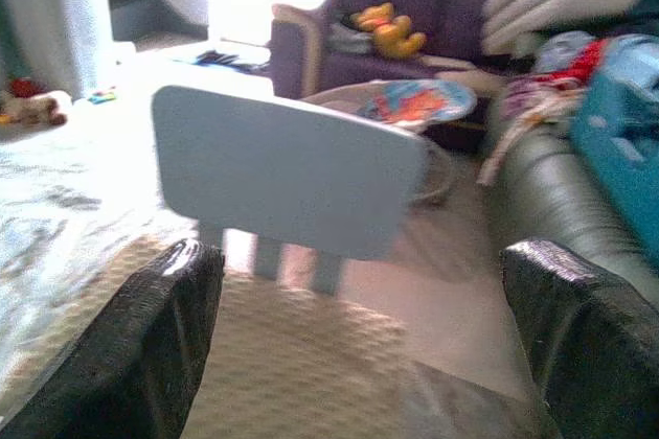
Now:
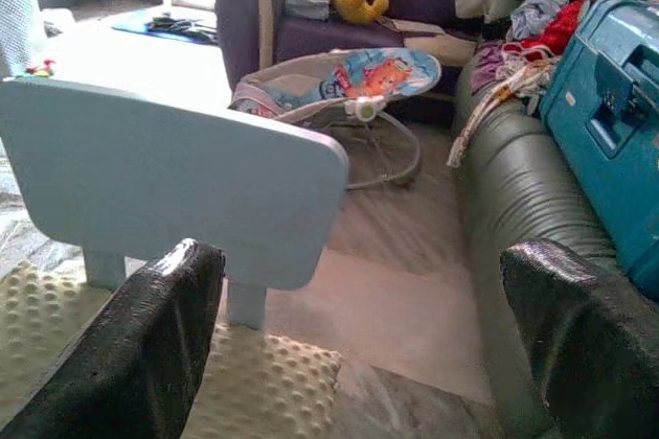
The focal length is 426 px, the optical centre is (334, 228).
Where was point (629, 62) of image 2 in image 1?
[655, 88]
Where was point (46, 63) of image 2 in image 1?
[112, 88]
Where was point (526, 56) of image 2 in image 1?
[556, 87]
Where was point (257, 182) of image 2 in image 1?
[350, 166]
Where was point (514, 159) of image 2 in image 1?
[543, 175]
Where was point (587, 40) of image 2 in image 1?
[613, 71]
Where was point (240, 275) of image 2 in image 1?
[325, 246]
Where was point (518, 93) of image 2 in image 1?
[547, 119]
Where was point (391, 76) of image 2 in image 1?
[427, 104]
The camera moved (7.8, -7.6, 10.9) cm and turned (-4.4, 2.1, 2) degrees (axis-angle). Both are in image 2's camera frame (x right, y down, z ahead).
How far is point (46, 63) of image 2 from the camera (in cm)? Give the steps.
In image 1: (112, 88)
Lens distortion: small
Without the rotation = (112, 88) rotated by (4.4, -2.1, -2) degrees = (79, 56)
Parallax in x = 79 - 46 = 33 px
Pixels from centre = 79 - 334 = -255 px
Depth = (focal length · move right - pixels from centre · move ahead) / parallax = (426 · 7.8 - (-255) · 10.9) / 33 = (3322.8 - (-2779.5)) / 33 = 6102.3 / 33 = 184.9 cm
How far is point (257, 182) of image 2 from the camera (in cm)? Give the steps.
In image 1: (350, 166)
Lens distortion: small
Without the rotation = (350, 166) rotated by (4.4, -2.1, -2) degrees = (332, 132)
Parallax in x = 332 - 257 = 75 px
Pixels from centre = 332 - 334 = -2 px
Depth = (focal length · move right - pixels from centre · move ahead) / parallax = (426 · 7.8 - (-2) · 10.9) / 75 = (3322.8 - (-21.8)) / 75 = 3344.6 / 75 = 44.6 cm
